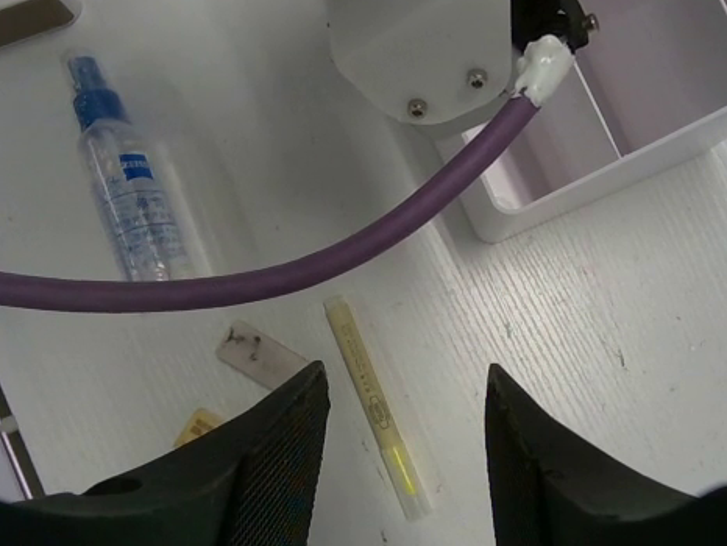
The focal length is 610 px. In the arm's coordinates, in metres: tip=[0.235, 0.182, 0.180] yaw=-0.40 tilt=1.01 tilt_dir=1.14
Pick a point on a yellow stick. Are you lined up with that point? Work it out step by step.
Yellow stick: at (376, 412)
Going straight down, the gripper lands at: (405, 383)
Error right in the picture ≈ -0.014 m
Error up in the picture ≈ -0.015 m
Picture right, in the arm's axes = (cos(yaw), sin(yaw)) = (cos(-0.40), sin(-0.40)) = (0.921, -0.389)
Picture up, in the arm's axes = (-sin(yaw), cos(yaw)) = (0.389, 0.921)
Move = error right × picture right + error up × picture up = -0.014 × (0.921, -0.389) + (-0.015) × (0.389, 0.921) = (-0.019, -0.008) m
New position = tip + move = (0.235, 0.182) + (-0.019, -0.008) = (0.216, 0.174) m
Length of the move = √((-0.019)² + (-0.008)²) = 0.021 m
Lined up (within 0.02 m)? 0.021 ≥ 0.02, so no
